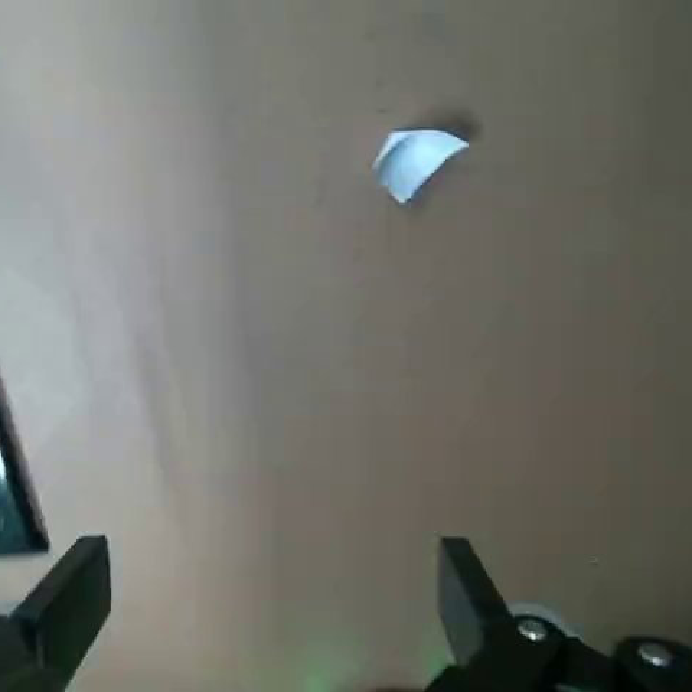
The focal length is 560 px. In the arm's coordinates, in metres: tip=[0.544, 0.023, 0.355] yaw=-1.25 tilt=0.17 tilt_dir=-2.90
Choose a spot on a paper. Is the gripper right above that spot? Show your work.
Paper: pixel (418, 162)
Going straight down, the gripper lands at: (305, 297)
Offset right in the image: about 0.093 m
Offset up in the image: about 0.114 m
Image right, in the arm's axes = (cos(yaw), sin(yaw)) = (cos(-1.25), sin(-1.25)) = (0.315, -0.949)
Image up, in the arm's axes = (-sin(yaw), cos(yaw)) = (0.949, 0.315)
Move = offset right * image right + offset up * image up = 0.093 * (0.315, -0.949) + 0.114 * (0.949, 0.315) = (0.137, -0.052) m
Goal = tip + move = (0.544, 0.023) + (0.137, -0.052) = (0.681, -0.029) m
Length of the move = sqrt(0.137^2 + (-0.052)^2) = 0.147 m
Lined up (within 0.02 m)? 0.147 >= 0.02, so no
